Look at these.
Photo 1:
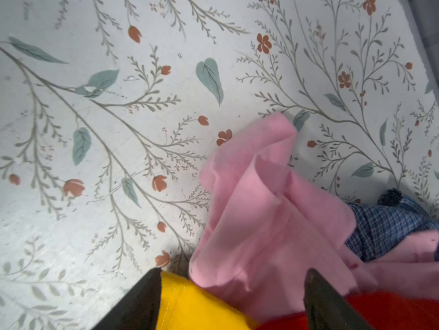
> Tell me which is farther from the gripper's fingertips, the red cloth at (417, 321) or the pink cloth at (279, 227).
The red cloth.
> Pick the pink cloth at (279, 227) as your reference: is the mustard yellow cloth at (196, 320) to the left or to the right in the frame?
Left.
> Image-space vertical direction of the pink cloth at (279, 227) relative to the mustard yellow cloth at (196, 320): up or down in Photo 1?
Up.
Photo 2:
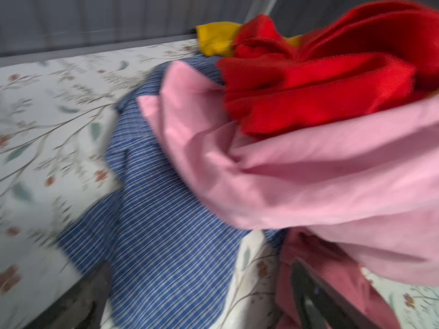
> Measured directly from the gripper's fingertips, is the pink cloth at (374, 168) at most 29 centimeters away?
Yes.
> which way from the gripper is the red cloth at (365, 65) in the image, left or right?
Right.
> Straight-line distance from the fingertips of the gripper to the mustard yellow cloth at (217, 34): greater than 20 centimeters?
Yes.
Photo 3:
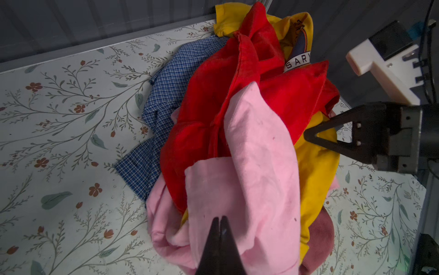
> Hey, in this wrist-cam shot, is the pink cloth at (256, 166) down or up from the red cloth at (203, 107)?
Down.
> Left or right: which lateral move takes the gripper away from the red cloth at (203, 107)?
Right.
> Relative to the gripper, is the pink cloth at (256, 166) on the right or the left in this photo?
Right.
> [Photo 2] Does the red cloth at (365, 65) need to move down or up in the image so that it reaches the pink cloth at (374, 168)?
Down.
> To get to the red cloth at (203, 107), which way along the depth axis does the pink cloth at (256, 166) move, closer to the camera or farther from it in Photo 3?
Farther.
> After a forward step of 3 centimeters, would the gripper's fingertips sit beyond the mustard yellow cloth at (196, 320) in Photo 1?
Yes.
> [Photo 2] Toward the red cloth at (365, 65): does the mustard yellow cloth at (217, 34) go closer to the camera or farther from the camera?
Closer.
